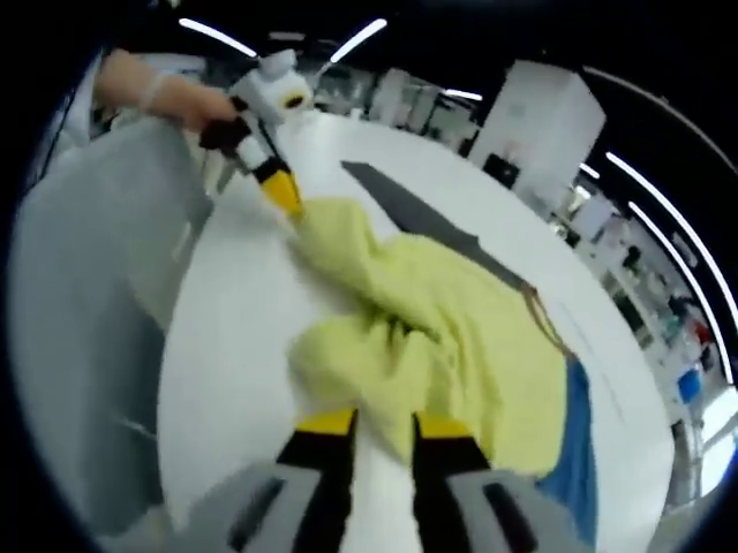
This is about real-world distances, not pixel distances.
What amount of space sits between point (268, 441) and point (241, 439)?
0.68 inches

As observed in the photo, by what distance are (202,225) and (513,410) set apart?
399mm

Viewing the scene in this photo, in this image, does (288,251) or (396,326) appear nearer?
(396,326)

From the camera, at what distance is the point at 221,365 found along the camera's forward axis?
136 mm

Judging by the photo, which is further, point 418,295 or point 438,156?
point 438,156

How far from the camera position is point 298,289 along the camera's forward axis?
205 mm

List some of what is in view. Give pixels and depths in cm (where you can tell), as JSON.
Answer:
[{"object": "blue template", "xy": [577, 449]}, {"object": "grey cloth", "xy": [427, 219], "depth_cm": 39.3}]

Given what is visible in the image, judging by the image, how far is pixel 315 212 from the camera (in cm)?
22.9

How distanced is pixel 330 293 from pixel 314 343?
0.063 metres

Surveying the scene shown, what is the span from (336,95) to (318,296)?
5.933 metres

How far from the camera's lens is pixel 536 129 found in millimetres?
1766

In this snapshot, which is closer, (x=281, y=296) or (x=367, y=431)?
(x=367, y=431)

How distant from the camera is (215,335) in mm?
148

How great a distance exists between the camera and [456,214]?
0.470 meters

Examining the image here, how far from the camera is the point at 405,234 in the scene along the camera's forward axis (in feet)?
1.019

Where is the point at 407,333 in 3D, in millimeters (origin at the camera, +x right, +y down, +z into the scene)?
(22, 29, 191)

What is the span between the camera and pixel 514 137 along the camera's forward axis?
2037 mm

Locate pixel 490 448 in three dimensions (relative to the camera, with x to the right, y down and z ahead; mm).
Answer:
(87, 120, 148)
